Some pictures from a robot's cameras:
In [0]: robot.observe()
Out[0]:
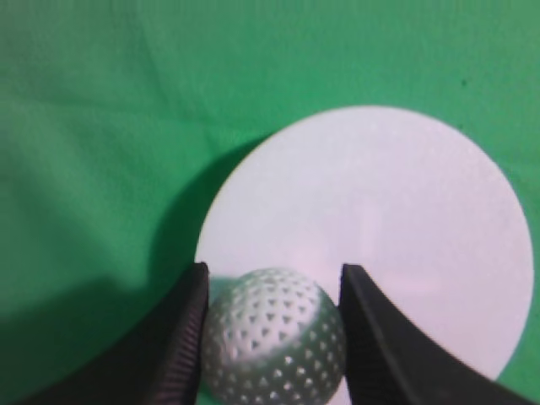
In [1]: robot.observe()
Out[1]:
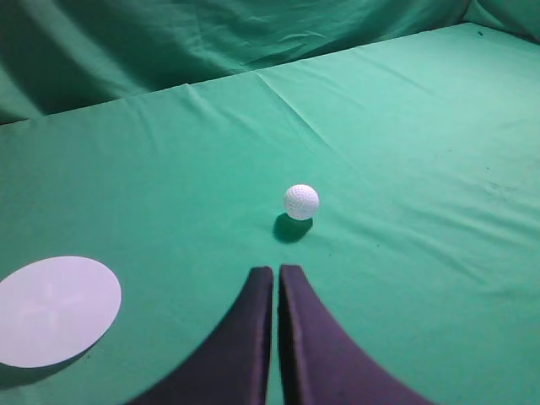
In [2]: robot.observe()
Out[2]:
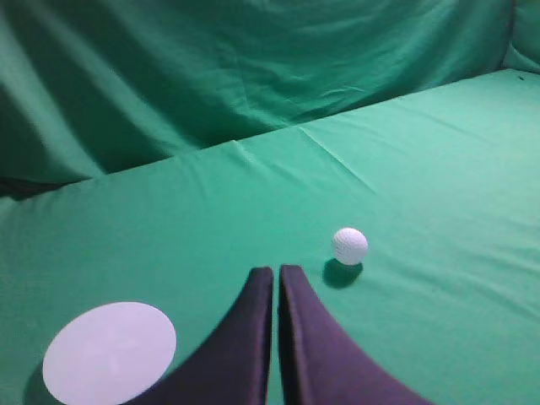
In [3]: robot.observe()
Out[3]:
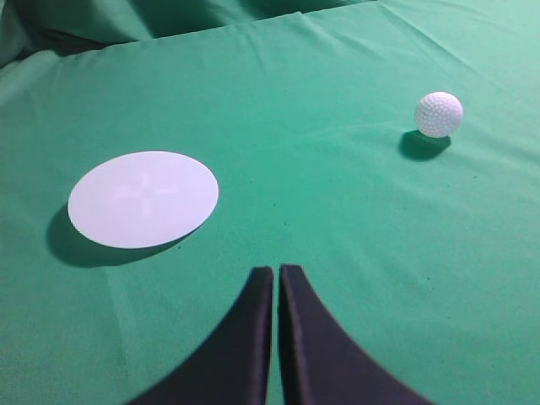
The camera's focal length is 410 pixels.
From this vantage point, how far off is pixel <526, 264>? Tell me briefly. Looking through the camera, pixel <526, 264> is about 26.3 centimetres away.
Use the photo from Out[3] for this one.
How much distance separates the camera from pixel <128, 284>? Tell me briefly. Pixel <128, 284> is at a depth of 28.2 centimetres.
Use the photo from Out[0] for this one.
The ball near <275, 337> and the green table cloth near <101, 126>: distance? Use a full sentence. Going straight from the ball near <275, 337> to the green table cloth near <101, 126> covers 11.3 centimetres.
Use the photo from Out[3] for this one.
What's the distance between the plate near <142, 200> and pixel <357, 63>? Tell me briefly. The plate near <142, 200> and pixel <357, 63> are 31.8 centimetres apart.
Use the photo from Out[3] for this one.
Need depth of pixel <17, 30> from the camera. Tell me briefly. The scene depth at pixel <17, 30> is 61.3 centimetres.
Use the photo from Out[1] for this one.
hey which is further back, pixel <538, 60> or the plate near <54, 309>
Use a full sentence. Comparing the plate near <54, 309> and pixel <538, 60>, the more distant object is pixel <538, 60>.
